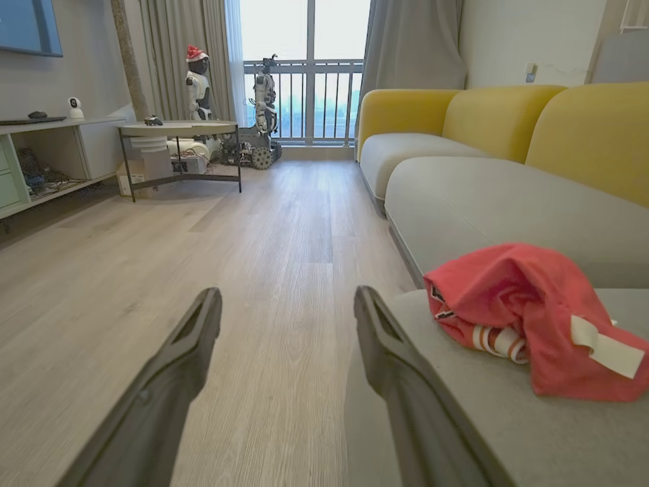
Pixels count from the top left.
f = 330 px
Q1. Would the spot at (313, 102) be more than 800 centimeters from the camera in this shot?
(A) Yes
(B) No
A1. B

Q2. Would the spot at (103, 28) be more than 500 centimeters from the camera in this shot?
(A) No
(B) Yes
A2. A

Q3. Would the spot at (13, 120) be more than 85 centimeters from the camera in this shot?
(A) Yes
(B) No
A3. A

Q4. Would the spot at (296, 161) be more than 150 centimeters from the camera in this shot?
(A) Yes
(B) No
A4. A

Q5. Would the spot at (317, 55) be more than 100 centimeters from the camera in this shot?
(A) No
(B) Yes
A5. B

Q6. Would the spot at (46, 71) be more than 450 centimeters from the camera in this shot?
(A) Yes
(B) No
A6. B

